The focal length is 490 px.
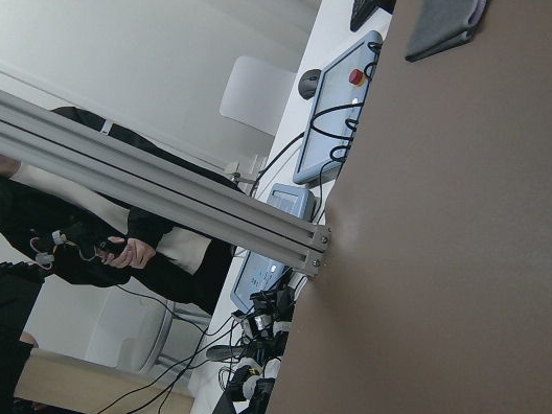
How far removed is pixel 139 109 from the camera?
8.157ft

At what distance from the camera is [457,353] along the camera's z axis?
0.386 meters

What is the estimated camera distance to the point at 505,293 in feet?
1.209

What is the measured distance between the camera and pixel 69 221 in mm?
1470

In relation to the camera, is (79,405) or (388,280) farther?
(79,405)

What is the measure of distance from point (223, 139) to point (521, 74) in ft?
7.455

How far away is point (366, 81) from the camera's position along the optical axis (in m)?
0.882

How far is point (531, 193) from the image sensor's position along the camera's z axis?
0.384 m

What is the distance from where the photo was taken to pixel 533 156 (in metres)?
0.396

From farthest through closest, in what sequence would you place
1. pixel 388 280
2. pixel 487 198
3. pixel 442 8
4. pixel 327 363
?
pixel 442 8 > pixel 327 363 > pixel 388 280 > pixel 487 198

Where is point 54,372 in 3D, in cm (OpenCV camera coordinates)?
(-49.4, 37.0, 107.4)

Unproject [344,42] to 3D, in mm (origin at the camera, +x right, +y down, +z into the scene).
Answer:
(164, -394, 1175)

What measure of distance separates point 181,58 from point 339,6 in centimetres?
145.3

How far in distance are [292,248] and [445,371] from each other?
0.903ft

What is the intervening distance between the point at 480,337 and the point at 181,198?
0.355 meters

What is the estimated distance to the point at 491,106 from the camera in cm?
46.6

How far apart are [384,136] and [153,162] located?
0.291 meters

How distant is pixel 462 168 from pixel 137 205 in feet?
1.167

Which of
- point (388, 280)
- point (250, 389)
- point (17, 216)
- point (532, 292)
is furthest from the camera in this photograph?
point (17, 216)

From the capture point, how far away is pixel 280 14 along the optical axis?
260.7cm

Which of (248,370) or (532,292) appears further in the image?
(248,370)

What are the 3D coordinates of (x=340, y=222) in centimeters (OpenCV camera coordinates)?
(8.5, 2.0, 64.1)

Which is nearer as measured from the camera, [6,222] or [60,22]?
[6,222]
